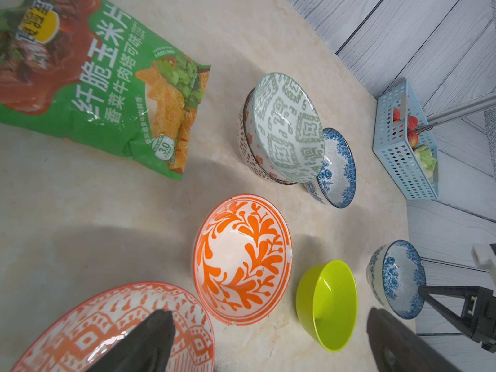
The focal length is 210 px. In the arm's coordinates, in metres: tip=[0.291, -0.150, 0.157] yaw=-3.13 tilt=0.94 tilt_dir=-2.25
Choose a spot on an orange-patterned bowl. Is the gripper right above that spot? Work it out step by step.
Orange-patterned bowl: at (242, 247)
Spot straight below the gripper: (164, 274)
Offset right in the picture ≈ 0.080 m
Offset up in the picture ≈ 0.023 m
Picture right, in the arm's axes = (cos(yaw), sin(yaw)) = (cos(-3.13), sin(-3.13)) = (-1.000, -0.012)
Picture up, in the arm's axes = (-sin(yaw), cos(yaw)) = (0.012, -1.000)
Move = offset right · picture right + offset up · picture up = 0.080 · (-1.000, -0.012) + 0.023 · (0.012, -1.000) = (-0.080, -0.024) m
Goal = tip + move = (0.291, -0.150) + (-0.080, -0.024) = (0.211, -0.174) m
Distance to move = √((-0.080)² + (-0.024)²) = 0.084 m
Lined up (within 0.02 m)? 0.084 ≥ 0.02, so no
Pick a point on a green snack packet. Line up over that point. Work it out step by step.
Green snack packet: at (67, 71)
Spot straight below the gripper: (164, 274)
Offset right in the picture ≈ -0.087 m
Offset up in the picture ≈ 0.137 m
Picture right, in the arm's axes = (cos(yaw), sin(yaw)) = (cos(-3.13), sin(-3.13)) = (-1.000, -0.012)
Picture up, in the arm's axes = (-sin(yaw), cos(yaw)) = (0.012, -1.000)
Move = offset right · picture right + offset up · picture up = -0.087 · (-1.000, -0.012) + 0.137 · (0.012, -1.000) = (0.089, -0.136) m
Goal = tip + move = (0.291, -0.150) + (0.089, -0.136) = (0.380, -0.286) m
Distance to move = √(0.089² + (-0.136)²) = 0.163 m
Lined up to begin with (within 0.02 m)? 0.163 ≥ 0.02, so no
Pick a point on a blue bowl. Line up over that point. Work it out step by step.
Blue bowl: at (331, 189)
Spot straight below the gripper: (164, 274)
Offset right in the picture ≈ 0.246 m
Offset up in the picture ≈ 0.109 m
Picture right, in the arm's axes = (cos(yaw), sin(yaw)) = (cos(-3.13), sin(-3.13)) = (-1.000, -0.012)
Picture up, in the arm's axes = (-sin(yaw), cos(yaw)) = (0.012, -1.000)
Move = offset right · picture right + offset up · picture up = 0.246 · (-1.000, -0.012) + 0.109 · (0.012, -1.000) = (-0.245, -0.112) m
Goal = tip + move = (0.291, -0.150) + (-0.245, -0.112) = (0.046, -0.262) m
Distance to move = √((-0.245)² + (-0.112)²) = 0.269 m
Lined up to begin with (within 0.02 m)? 0.269 ≥ 0.02, so no
